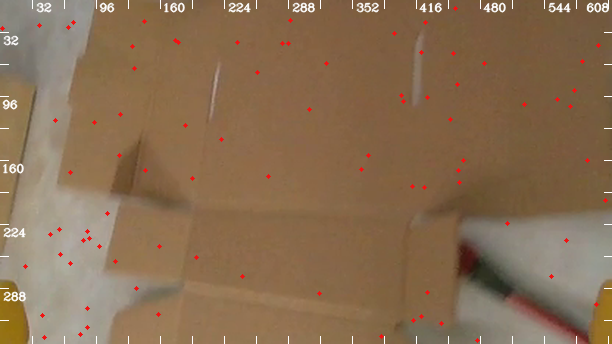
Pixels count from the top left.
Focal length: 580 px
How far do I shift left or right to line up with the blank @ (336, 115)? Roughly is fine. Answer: My estimate is 17mm right.
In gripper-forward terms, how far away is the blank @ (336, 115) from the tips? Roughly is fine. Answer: About 219mm along the axis.
